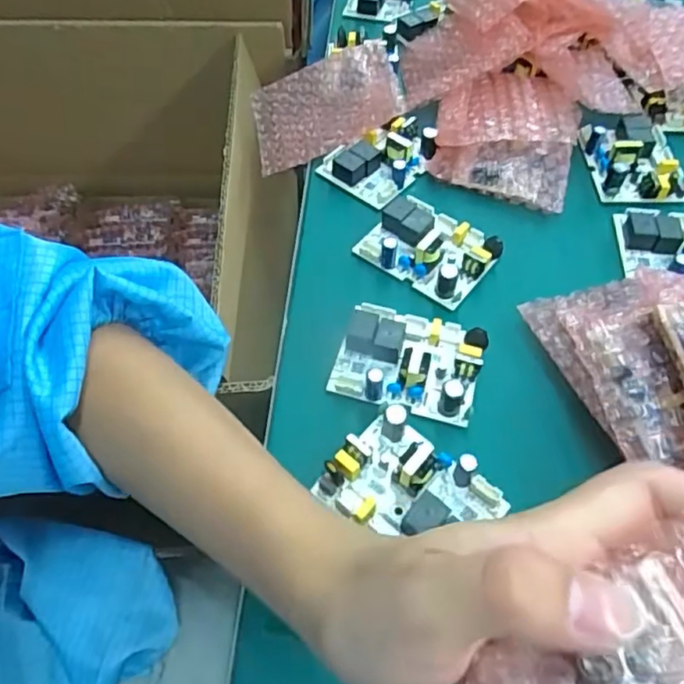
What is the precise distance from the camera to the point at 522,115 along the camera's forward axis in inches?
17.53

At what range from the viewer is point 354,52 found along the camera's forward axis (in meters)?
0.50

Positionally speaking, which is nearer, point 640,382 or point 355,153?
point 640,382

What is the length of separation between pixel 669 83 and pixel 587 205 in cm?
12.8

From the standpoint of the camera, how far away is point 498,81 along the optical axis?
47.2 cm

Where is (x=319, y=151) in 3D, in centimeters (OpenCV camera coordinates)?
(-1.7, -14.9, 47.1)

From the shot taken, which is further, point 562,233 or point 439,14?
point 439,14

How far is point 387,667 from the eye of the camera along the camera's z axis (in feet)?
0.59

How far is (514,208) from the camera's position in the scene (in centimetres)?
43.9

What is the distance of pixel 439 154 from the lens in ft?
1.50

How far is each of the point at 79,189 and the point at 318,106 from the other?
392 mm

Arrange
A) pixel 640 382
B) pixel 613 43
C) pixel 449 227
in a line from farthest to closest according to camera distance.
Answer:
pixel 613 43, pixel 449 227, pixel 640 382

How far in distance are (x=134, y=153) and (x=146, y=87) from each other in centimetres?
9.4

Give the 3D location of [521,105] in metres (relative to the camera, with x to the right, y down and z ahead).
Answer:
(0.134, -0.177, 0.455)

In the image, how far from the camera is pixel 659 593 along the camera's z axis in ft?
0.56

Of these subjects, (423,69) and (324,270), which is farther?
(423,69)

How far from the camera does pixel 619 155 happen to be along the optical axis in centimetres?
43.9

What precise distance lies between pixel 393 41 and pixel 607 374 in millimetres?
381

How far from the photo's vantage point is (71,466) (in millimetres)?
272

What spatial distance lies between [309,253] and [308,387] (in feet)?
0.37

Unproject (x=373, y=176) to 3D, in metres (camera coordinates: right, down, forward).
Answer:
(0.024, -0.125, 0.459)

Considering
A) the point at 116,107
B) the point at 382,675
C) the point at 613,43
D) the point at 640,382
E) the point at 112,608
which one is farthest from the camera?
the point at 116,107

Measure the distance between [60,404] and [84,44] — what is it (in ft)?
1.59
